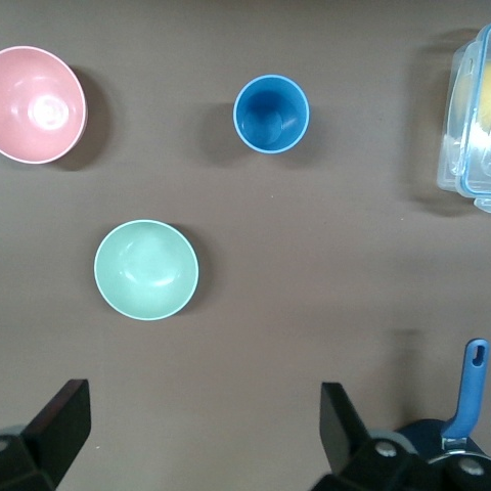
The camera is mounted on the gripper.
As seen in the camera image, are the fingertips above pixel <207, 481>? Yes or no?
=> Yes.
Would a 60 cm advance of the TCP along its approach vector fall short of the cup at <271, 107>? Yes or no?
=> no
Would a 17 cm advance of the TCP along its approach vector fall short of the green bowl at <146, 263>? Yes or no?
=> yes
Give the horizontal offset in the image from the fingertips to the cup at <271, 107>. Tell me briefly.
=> Looks like 6.2 cm right.
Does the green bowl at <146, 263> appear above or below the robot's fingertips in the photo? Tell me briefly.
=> In the photo, the green bowl at <146, 263> is above the robot's fingertips.
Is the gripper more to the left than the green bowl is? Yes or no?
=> no
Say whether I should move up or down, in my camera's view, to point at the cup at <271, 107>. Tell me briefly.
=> Direction: up.
